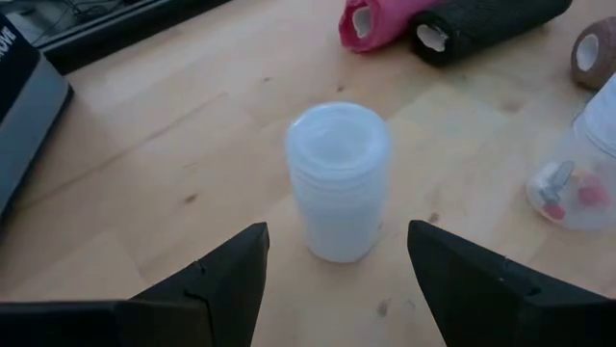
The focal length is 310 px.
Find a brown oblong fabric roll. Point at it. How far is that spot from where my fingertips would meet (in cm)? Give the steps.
Where the fingertips would meet: at (339, 231), depth ≈ 11.0 cm
Brown oblong fabric roll: at (593, 54), depth ≈ 17.3 cm
Forward = object depth − fingertip depth = 17.3 − 11.0 = 6.3 cm
Right of the fingertips ≈ 14.8 cm
Down from the fingertips ≈ -8.7 cm
Straight-line distance = √(forward² + right² + down²) = √(6.3² + 14.8² + (-8.7)²) = 18.3 cm
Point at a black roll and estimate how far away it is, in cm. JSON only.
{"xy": [463, 25], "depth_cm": 18.9}
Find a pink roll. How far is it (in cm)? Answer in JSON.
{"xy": [375, 18], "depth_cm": 19.2}
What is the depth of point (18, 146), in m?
0.165
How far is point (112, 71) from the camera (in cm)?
23.2
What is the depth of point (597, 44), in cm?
16.9
